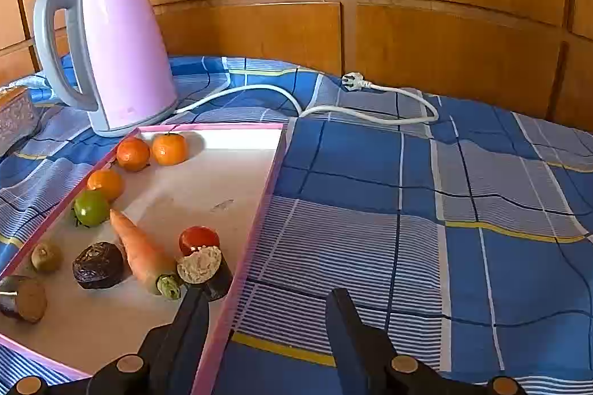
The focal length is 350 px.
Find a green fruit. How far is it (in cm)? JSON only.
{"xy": [90, 208], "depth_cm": 29.2}
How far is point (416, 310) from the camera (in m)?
0.216
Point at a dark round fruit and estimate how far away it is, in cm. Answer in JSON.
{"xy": [99, 264], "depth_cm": 23.3}
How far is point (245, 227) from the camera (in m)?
0.289
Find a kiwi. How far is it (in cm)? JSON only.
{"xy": [46, 257], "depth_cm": 24.7}
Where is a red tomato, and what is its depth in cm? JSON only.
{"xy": [198, 239], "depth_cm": 24.8}
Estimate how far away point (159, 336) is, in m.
0.092
